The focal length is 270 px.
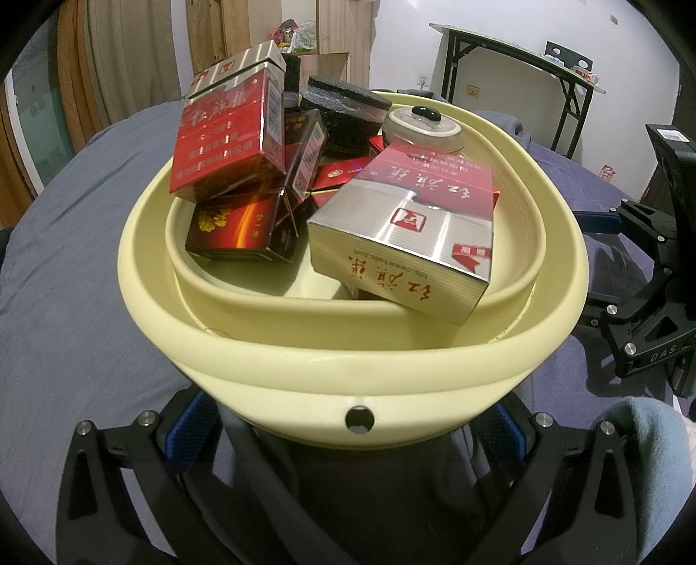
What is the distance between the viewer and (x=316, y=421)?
0.210 ft

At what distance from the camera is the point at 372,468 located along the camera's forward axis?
0.086 metres

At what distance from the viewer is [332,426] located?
0.064m

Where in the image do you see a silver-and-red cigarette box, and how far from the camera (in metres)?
[405, 244], 0.073 metres

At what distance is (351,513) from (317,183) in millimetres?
165

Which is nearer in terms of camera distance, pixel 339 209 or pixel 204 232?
pixel 339 209

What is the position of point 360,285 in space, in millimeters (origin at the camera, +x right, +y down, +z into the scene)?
(5, 0, 88)

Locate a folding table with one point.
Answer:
(522,57)

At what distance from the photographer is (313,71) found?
131.6 cm

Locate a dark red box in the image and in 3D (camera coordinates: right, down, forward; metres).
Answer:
(244,230), at (-0.045, -0.025, 0.113)

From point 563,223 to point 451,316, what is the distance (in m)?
0.109

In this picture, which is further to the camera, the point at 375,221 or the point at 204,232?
the point at 204,232

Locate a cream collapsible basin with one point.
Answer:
(305, 348)

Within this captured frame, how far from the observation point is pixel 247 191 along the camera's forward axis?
11.9 cm

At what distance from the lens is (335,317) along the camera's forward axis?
0.279ft

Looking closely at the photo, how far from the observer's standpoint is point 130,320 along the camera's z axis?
0.113 metres

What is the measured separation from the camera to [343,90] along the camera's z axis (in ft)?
0.487

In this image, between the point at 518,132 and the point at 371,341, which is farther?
the point at 518,132

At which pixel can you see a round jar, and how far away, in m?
[422,126], 0.116 m

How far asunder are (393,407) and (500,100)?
90.75 inches

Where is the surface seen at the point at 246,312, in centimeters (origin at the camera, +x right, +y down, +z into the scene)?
(-3.4, 0.9, 8.9)

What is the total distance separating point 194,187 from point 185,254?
0.035 meters
